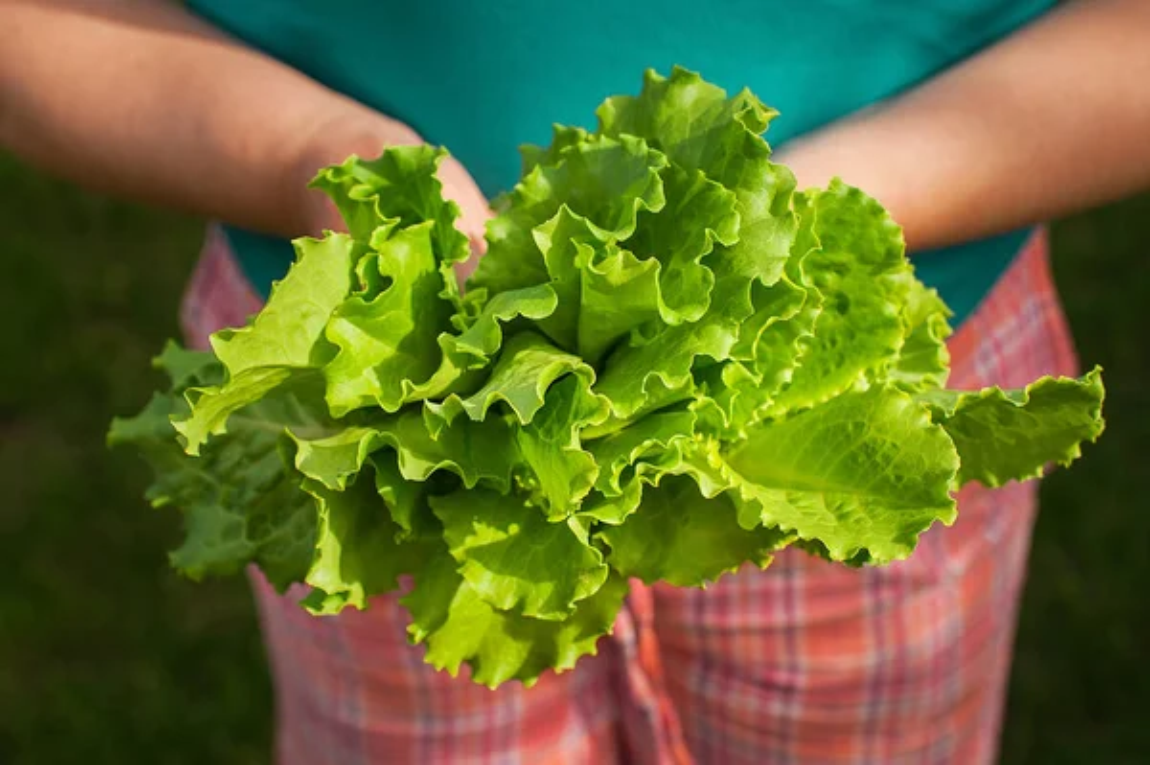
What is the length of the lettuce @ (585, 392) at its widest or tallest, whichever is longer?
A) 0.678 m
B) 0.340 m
B
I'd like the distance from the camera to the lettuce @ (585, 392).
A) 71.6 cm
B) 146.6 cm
A
